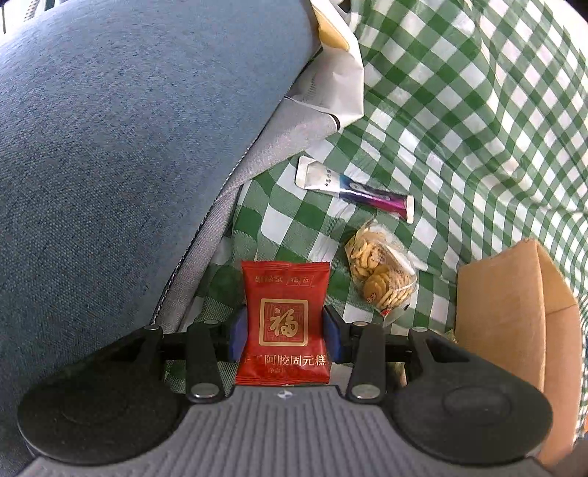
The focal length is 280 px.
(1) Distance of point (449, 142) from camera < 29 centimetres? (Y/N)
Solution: N
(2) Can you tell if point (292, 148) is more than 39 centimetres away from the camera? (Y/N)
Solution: N
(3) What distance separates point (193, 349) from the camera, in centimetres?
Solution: It's roughly 7.7 centimetres from the lens.
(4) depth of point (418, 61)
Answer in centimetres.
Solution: Approximately 30.4 centimetres.
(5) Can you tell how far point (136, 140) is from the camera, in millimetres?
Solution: Roughly 82 millimetres.
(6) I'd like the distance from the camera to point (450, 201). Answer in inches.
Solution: Its depth is about 15.5 inches.
